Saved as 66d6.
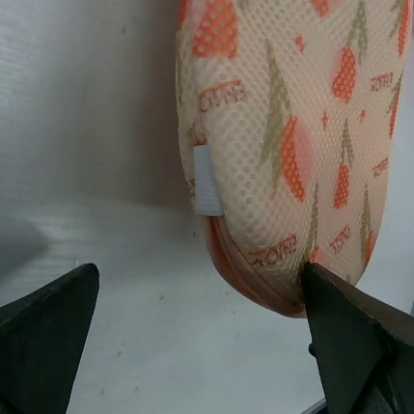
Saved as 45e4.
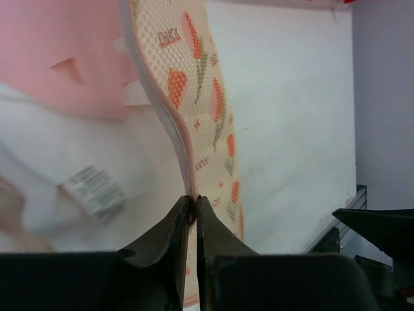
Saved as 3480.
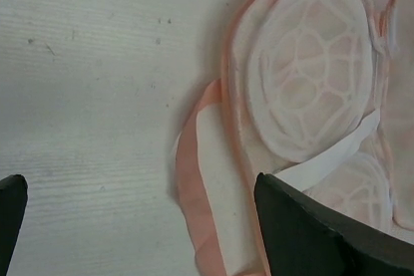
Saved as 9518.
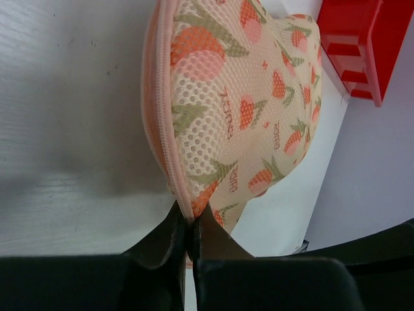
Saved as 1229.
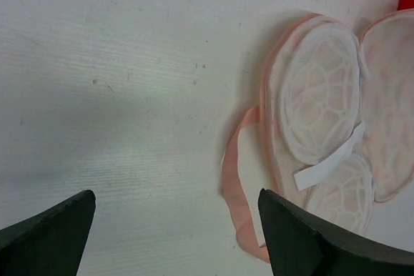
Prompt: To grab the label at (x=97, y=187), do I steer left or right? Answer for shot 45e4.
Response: left

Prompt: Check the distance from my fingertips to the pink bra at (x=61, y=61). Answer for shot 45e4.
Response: 5.8 inches

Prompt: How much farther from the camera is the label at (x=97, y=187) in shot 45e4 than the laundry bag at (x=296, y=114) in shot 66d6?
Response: 3.1 inches

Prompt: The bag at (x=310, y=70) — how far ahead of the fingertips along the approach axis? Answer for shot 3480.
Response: 6.3 inches

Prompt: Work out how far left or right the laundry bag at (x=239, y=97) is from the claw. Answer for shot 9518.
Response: 0.9 inches to the right

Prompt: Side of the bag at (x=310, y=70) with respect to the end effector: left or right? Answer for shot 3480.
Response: right

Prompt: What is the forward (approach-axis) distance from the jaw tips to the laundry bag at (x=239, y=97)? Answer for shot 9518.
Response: 1.1 inches

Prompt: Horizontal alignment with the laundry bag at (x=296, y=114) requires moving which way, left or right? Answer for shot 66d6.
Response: right

